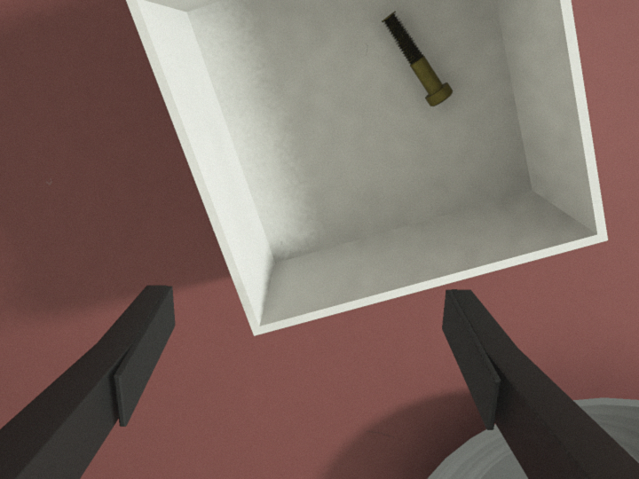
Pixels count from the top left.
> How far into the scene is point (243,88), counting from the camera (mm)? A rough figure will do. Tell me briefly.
About 203 millimetres from the camera.
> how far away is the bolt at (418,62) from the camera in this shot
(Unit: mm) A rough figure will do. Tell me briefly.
Roughly 192 millimetres.
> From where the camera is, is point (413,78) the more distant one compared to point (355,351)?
no
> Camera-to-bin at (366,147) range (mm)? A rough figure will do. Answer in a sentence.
The bin at (366,147) sits about 209 millimetres away.
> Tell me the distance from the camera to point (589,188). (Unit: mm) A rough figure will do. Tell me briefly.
158 millimetres or so.
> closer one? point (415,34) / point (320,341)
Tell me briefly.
point (415,34)
